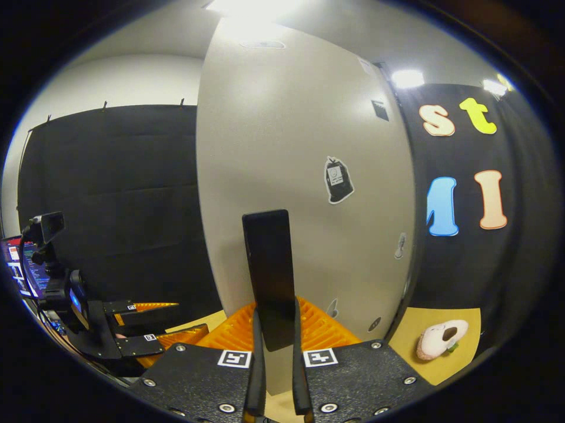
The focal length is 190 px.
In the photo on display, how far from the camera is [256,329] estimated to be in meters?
0.093

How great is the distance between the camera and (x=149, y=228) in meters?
0.534

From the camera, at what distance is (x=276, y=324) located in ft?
0.400

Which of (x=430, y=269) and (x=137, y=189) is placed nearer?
(x=137, y=189)

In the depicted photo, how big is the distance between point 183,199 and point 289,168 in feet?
1.996

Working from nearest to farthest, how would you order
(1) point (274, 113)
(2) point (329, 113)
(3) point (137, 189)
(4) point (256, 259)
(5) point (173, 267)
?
(4) point (256, 259)
(1) point (274, 113)
(2) point (329, 113)
(3) point (137, 189)
(5) point (173, 267)

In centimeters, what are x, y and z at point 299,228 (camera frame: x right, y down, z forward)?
(1.4, 1.6, 15.3)

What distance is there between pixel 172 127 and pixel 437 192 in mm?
1149

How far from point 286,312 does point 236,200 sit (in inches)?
4.06

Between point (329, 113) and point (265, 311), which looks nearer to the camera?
point (265, 311)

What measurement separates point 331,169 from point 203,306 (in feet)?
2.535

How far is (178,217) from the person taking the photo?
0.614 metres

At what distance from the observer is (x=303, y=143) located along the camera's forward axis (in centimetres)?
15.2

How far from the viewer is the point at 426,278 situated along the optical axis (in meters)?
0.620

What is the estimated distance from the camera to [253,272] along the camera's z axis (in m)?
0.113

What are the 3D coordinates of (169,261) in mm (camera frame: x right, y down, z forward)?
(-414, 208, 576)

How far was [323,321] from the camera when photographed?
101 millimetres

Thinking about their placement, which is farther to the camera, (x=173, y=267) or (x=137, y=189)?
(x=173, y=267)

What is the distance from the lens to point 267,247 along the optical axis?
116 millimetres

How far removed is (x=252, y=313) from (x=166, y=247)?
0.609m

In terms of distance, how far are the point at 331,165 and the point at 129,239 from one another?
2.230 ft

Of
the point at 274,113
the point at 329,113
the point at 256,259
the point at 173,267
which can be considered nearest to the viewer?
the point at 256,259

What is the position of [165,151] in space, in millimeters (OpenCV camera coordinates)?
(-437, -259, 573)
